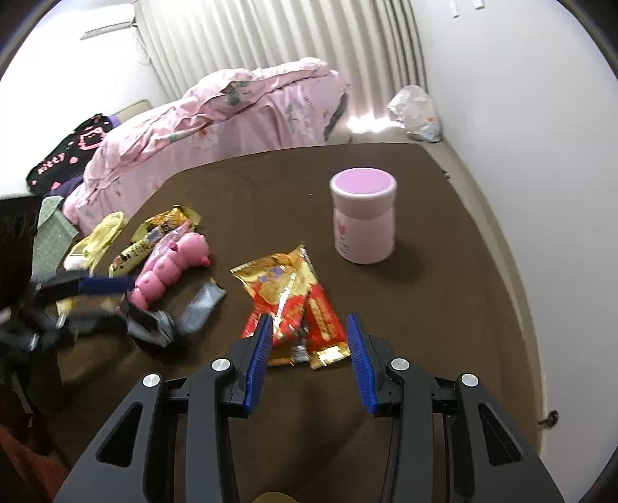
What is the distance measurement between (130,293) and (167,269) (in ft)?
0.149

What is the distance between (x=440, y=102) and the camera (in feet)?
4.101

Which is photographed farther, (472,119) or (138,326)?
(472,119)

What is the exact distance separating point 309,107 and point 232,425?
2.677 feet

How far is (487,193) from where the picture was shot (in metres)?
0.834

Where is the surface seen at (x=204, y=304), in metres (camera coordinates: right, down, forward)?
(-0.088, 0.038, 0.186)

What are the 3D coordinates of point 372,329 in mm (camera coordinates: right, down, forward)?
(43, 48, 155)

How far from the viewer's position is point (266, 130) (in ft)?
1.685

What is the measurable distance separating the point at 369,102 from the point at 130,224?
2.198 metres

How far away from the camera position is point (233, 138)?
51.8 centimetres

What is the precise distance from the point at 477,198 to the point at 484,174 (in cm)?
12.9

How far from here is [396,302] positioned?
16.7cm

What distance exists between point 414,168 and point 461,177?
106.8 centimetres

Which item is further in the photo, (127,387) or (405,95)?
(405,95)

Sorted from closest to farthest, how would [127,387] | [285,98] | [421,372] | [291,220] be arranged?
[421,372]
[127,387]
[291,220]
[285,98]

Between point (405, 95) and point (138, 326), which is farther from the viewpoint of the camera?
point (405, 95)

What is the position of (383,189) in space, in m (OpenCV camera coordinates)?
(0.052, -0.050, 0.158)

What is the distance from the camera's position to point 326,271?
0.657 ft

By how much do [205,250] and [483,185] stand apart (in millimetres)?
1173

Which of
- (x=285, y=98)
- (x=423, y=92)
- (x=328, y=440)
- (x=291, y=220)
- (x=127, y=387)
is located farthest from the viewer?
(x=423, y=92)

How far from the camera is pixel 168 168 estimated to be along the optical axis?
62.0cm

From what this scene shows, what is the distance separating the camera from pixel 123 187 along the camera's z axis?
2.373ft

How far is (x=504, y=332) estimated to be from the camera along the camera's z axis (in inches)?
4.92
